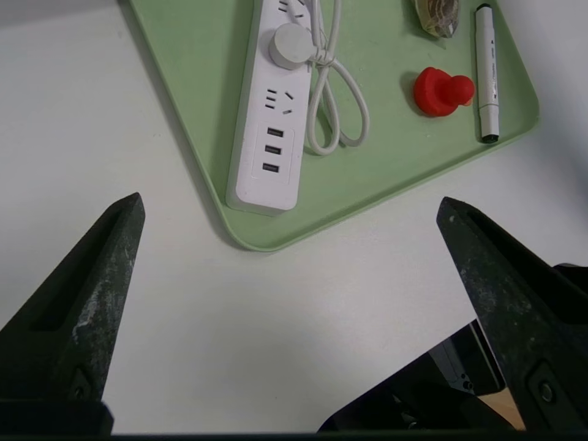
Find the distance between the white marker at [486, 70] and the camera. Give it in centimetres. ~42 centimetres.
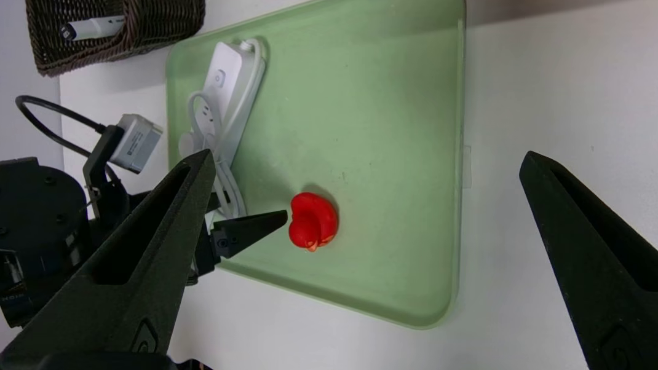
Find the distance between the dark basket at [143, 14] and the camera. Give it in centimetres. ~39 centimetres.
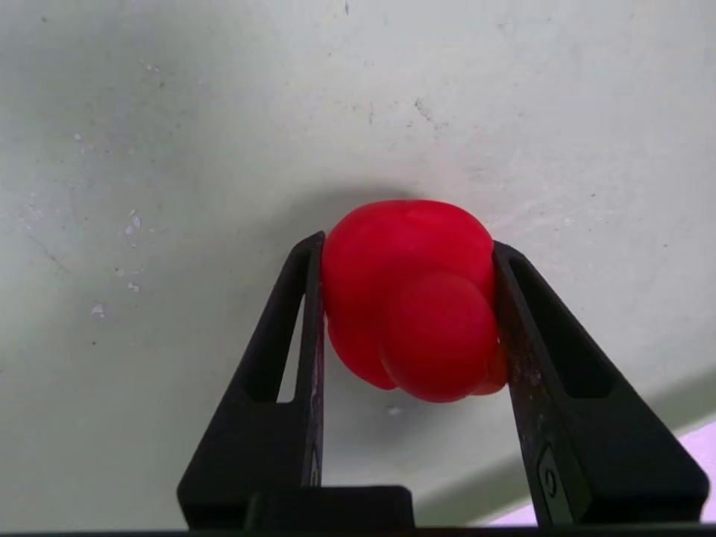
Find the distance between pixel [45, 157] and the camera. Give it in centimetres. ~13 centimetres.
